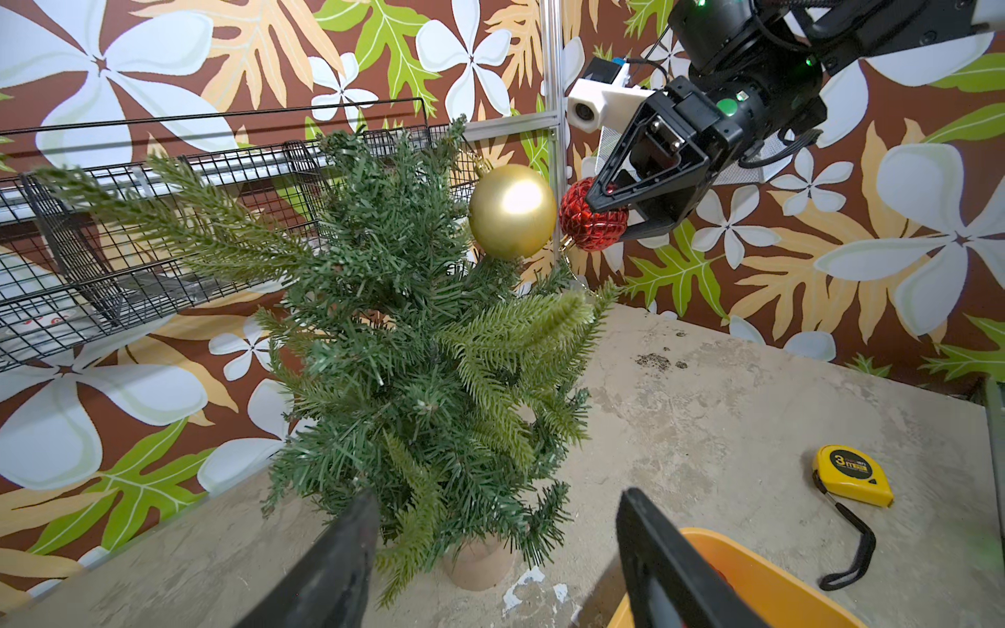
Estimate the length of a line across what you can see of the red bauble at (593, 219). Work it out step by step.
Physical span ~ 5.4 cm
Endpoints: (566, 192), (616, 242)
Span in the image = sqrt((616 - 566)**2 + (242 - 192)**2) = 71 px
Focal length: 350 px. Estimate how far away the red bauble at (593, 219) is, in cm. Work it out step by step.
Depth = focal length * physical span / span in the image = 350 * 5.4 / 71 = 26.6 cm
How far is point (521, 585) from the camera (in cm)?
35.2
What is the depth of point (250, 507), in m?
0.469
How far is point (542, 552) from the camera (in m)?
0.232
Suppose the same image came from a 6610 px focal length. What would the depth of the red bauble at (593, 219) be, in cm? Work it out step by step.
Depth = focal length * physical span / span in the image = 6610 * 5.4 / 71 = 502.7 cm
